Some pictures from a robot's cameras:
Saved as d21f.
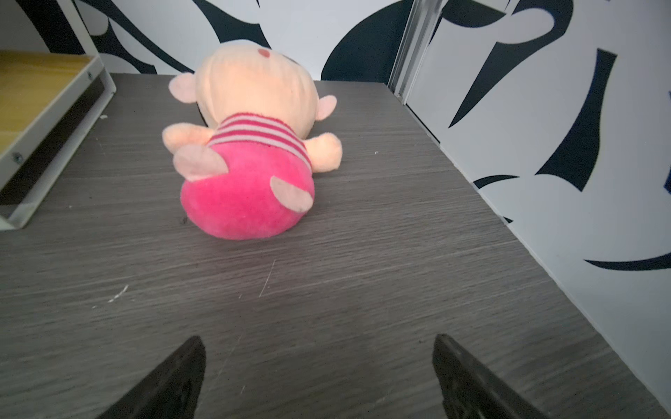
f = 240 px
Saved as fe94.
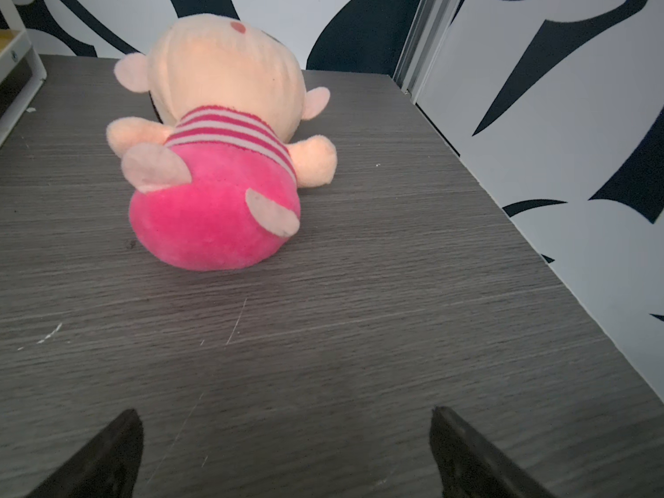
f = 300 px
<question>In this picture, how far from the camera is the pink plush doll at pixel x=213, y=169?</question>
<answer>~13.4 centimetres</answer>
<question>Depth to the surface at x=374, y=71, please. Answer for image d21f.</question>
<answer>~45.7 centimetres</answer>
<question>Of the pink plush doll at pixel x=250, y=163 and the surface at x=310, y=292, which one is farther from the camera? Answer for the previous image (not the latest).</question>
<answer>The surface at x=310, y=292</answer>
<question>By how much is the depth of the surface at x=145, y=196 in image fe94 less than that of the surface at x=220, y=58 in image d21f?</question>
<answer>6.1 centimetres</answer>
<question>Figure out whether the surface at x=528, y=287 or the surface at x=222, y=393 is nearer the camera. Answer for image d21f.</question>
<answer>The surface at x=222, y=393</answer>
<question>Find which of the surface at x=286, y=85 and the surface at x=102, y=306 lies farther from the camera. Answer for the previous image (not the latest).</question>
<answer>The surface at x=286, y=85</answer>
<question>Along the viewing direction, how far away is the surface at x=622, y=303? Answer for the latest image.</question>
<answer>~28.1 centimetres</answer>
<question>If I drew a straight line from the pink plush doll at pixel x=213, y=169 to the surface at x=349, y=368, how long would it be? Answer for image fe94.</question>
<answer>~12.0 centimetres</answer>
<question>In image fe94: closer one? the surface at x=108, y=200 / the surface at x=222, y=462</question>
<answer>The surface at x=222, y=462</answer>
